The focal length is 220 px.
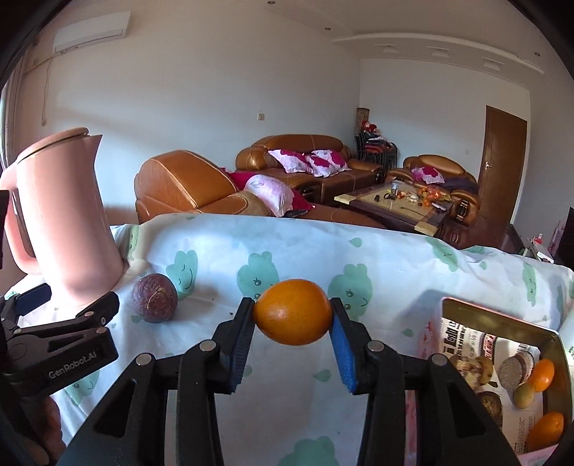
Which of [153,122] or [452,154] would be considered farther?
[452,154]

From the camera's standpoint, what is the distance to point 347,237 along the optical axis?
0.742 feet

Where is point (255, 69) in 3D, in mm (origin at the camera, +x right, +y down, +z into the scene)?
(-418, -2204, 2048)

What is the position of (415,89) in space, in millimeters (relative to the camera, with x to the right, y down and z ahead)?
(2363, -2974, 2840)

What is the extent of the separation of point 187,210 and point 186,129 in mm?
1476

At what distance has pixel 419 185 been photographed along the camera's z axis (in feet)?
8.721

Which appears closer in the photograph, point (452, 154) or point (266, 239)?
point (266, 239)

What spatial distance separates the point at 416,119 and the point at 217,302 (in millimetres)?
4507

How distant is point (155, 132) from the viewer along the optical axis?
162.8 centimetres

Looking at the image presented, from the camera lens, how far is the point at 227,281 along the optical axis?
0.226 metres

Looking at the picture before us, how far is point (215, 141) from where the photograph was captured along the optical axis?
2.149 meters

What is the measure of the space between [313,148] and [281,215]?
6.764ft

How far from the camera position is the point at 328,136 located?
11.167ft

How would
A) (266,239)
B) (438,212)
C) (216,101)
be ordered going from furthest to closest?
1. (216,101)
2. (438,212)
3. (266,239)

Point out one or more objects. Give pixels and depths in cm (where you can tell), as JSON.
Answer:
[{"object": "coffee table", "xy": [398, 204], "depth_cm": 153.2}, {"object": "small green fruit", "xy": [524, 394]}, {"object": "gold tin box", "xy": [502, 319]}]

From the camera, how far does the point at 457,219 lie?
2462 millimetres

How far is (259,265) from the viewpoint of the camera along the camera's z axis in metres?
0.220

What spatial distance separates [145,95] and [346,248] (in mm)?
2320
